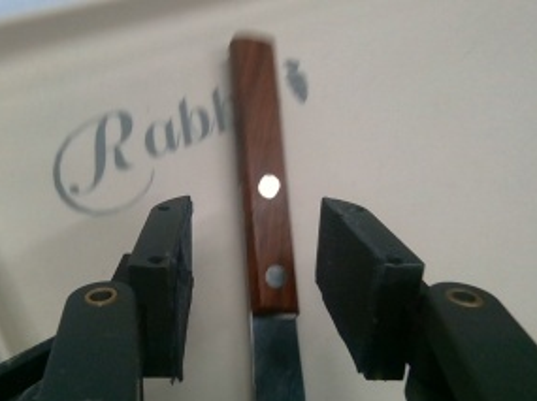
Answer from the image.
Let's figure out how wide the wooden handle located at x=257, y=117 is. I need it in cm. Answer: About 1.5 cm
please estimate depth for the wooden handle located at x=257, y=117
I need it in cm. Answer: About 13.6 cm
